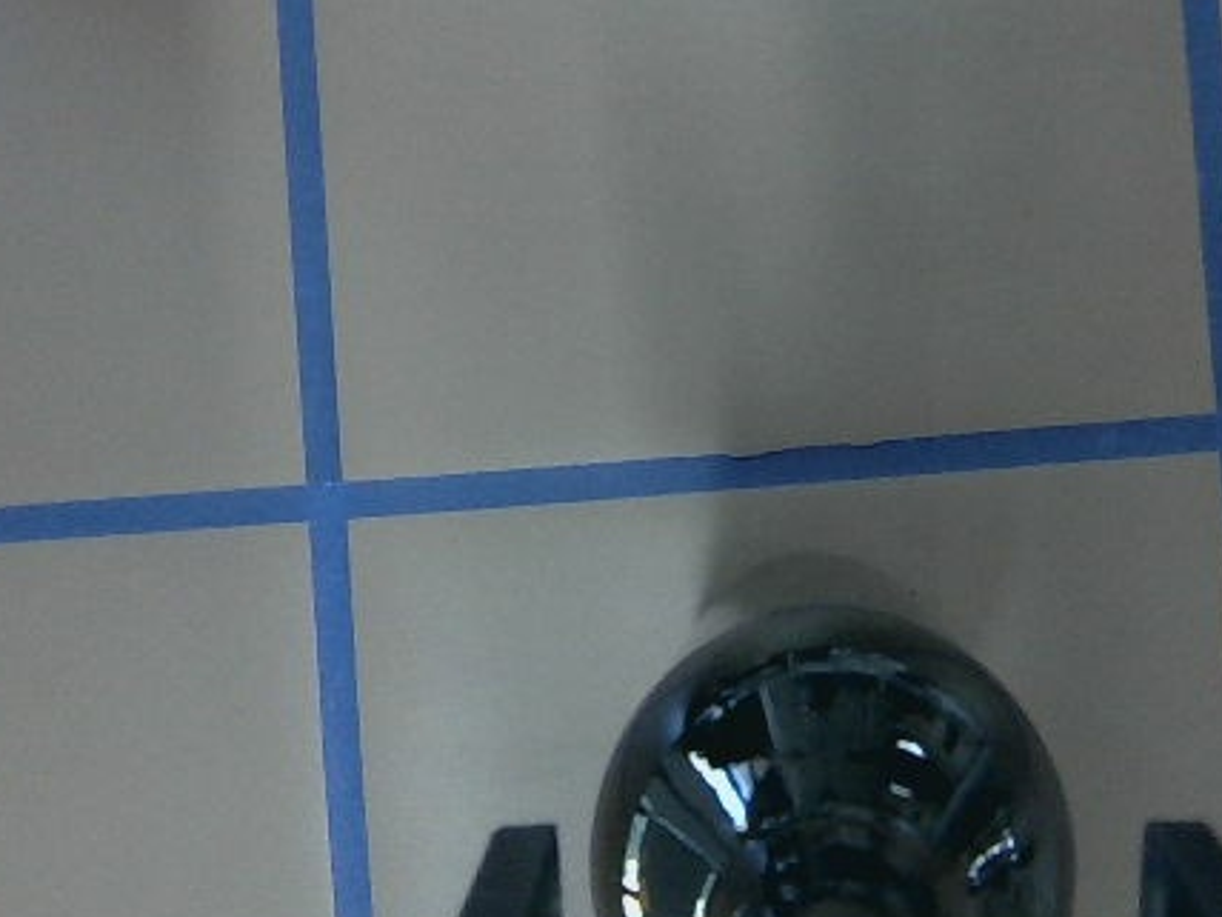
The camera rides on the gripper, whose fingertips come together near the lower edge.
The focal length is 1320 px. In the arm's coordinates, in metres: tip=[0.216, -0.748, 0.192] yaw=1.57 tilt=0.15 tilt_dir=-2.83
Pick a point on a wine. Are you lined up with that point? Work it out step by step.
Wine: pixel (832, 821)
Where the gripper would land: (841, 828)
Error right in the picture ≈ -0.002 m
Error up in the picture ≈ 0.001 m
Picture right, in the arm's axes = (cos(yaw), sin(yaw)) = (cos(1.57), sin(1.57)) = (0.001, 1.000)
Picture up, in the arm's axes = (-sin(yaw), cos(yaw)) = (-1.000, 0.001)
Move = error right × picture right + error up × picture up = -0.002 × (0.001, 1.000) + 0.001 × (-1.000, 0.001) = (-0.001, -0.002) m
New position = tip + move = (0.216, -0.748) + (-0.001, -0.002) = (0.215, -0.750) m
Distance to move = √((-0.001)² + (-0.002)²) = 0.002 m
Lined up (within 0.02 m)? 0.002 < 0.02, so yes
